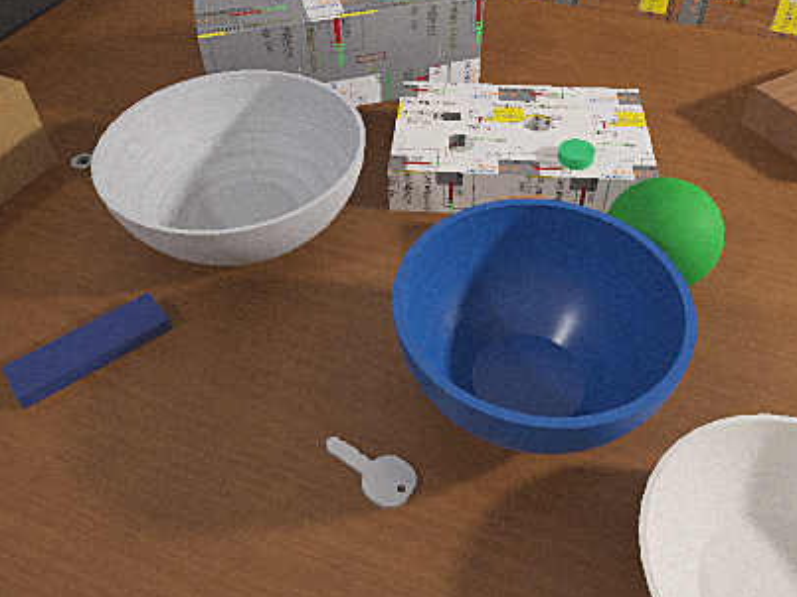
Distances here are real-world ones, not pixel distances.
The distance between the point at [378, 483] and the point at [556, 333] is 12.8 cm.
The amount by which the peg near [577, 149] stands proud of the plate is 0.8 cm.
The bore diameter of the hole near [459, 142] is 2.0 cm.
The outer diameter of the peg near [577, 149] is 2.3 cm.
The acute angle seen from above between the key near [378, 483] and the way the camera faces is 52°.
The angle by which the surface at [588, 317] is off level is 48°.
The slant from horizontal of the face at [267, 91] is 75°.
